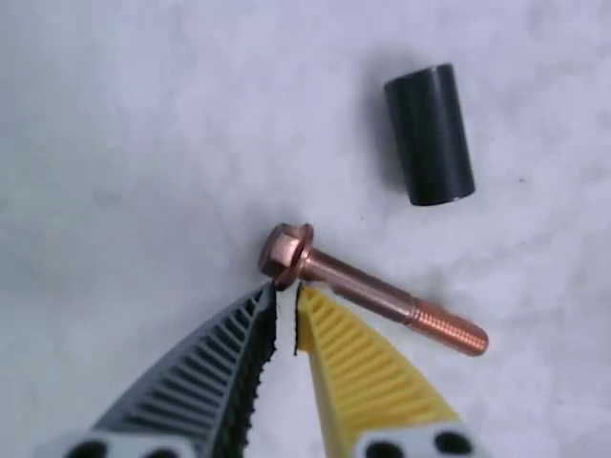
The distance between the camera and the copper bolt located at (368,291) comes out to 13.0 cm.
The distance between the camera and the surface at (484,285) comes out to 14.1 cm.
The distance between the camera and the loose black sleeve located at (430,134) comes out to 11.6 cm.
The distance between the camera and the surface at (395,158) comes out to 13.2 cm.
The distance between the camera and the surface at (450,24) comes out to 12.4 cm.
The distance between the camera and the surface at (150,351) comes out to 13.8 cm.
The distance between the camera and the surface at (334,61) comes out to 12.5 cm.
